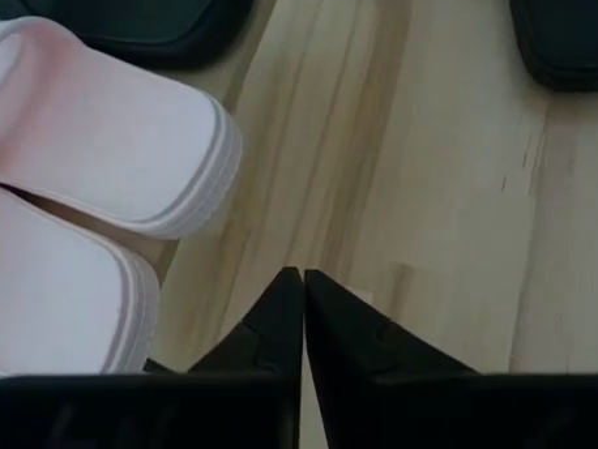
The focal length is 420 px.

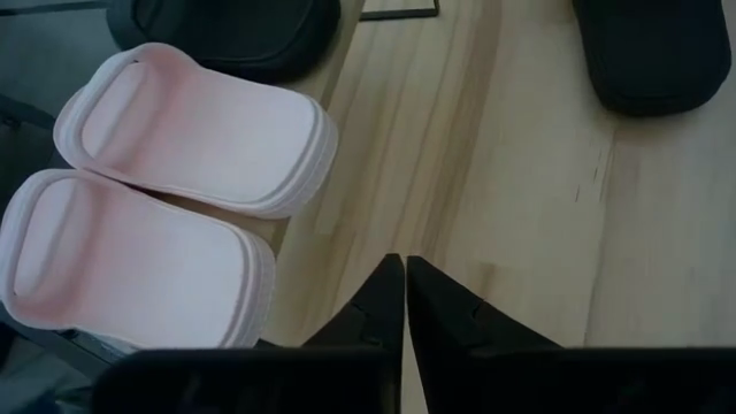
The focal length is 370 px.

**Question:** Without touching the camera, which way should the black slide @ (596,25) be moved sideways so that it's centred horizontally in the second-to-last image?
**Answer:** left

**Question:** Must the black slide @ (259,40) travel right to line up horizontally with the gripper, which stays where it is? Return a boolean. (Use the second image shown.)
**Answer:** true

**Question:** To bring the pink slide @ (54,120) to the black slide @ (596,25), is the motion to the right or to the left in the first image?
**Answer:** right

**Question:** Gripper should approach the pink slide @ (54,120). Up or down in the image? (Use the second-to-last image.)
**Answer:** up

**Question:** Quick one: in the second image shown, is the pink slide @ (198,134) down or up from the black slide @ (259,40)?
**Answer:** down

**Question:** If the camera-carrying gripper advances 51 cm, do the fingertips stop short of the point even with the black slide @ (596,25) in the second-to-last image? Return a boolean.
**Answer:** false

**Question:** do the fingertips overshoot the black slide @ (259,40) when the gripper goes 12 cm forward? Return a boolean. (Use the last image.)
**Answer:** false

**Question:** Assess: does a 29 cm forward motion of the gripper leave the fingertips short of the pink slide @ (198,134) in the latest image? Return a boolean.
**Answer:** false

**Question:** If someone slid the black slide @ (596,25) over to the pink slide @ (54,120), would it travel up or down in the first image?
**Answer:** down

